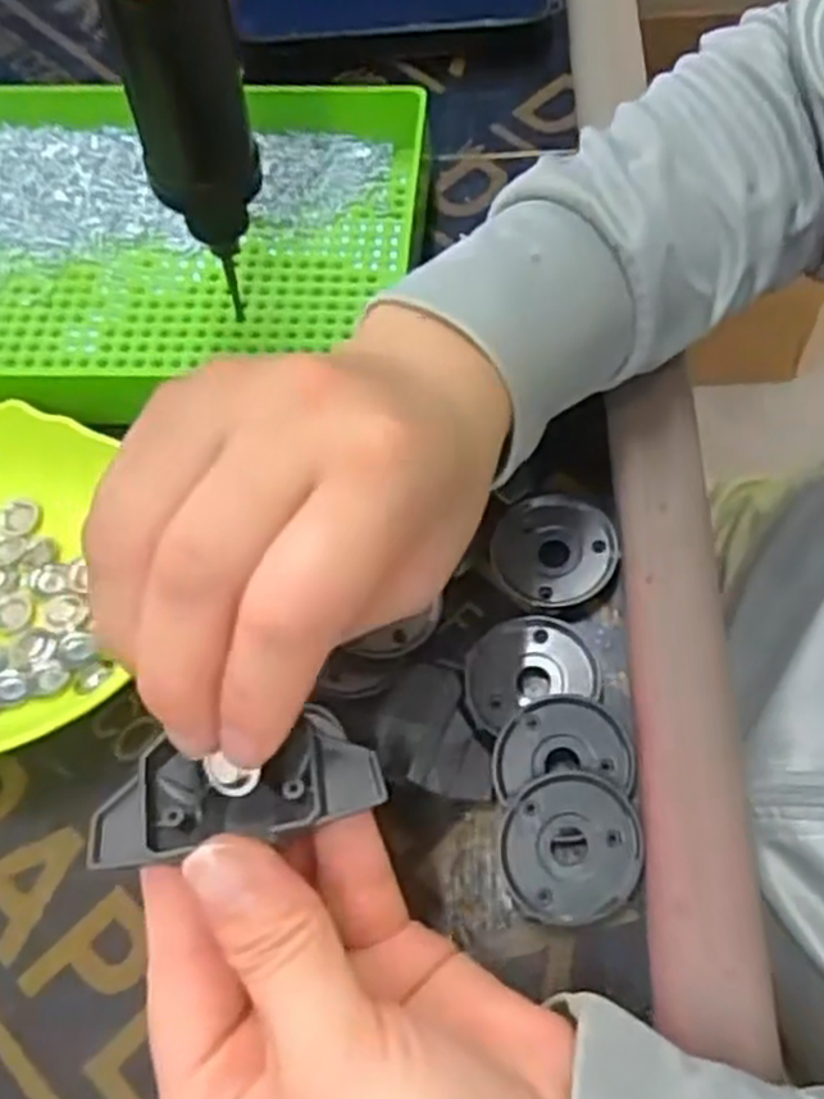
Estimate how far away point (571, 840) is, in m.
0.270
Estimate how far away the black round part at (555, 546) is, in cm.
32.1
